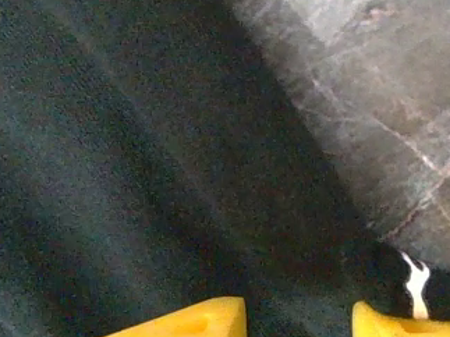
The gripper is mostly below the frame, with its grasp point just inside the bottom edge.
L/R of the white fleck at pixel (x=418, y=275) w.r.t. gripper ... Right.
